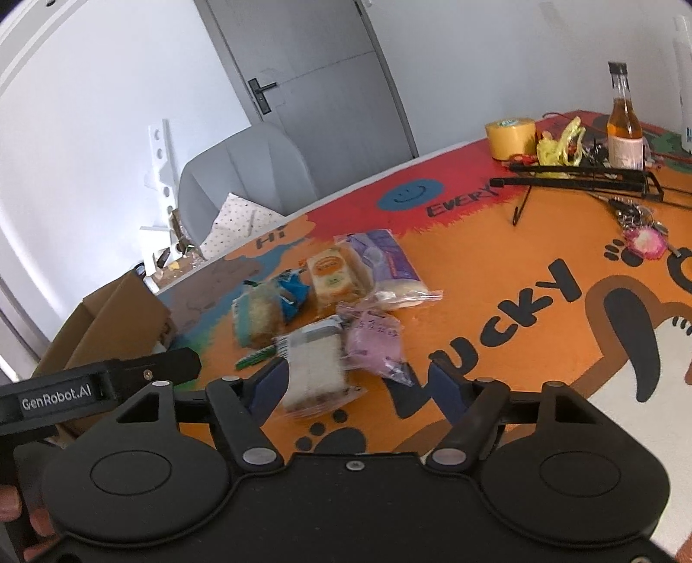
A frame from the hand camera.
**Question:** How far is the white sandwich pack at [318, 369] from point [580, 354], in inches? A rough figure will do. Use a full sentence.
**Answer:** Going straight from the white sandwich pack at [318, 369] to point [580, 354] covers 7 inches.

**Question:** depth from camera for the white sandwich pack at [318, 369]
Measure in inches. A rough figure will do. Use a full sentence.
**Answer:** The estimated depth of the white sandwich pack at [318, 369] from the camera is 8 inches.

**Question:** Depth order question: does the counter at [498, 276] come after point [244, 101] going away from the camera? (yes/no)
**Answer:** no

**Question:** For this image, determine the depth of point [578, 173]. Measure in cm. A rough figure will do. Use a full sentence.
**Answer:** Relative to the camera, point [578, 173] sits at a depth of 31 centimetres.

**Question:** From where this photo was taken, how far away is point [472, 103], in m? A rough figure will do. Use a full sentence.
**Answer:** Point [472, 103] sits 1.08 metres from the camera.

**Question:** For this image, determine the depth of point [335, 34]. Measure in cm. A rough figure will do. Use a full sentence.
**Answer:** In camera coordinates, point [335, 34] has a depth of 146 centimetres.

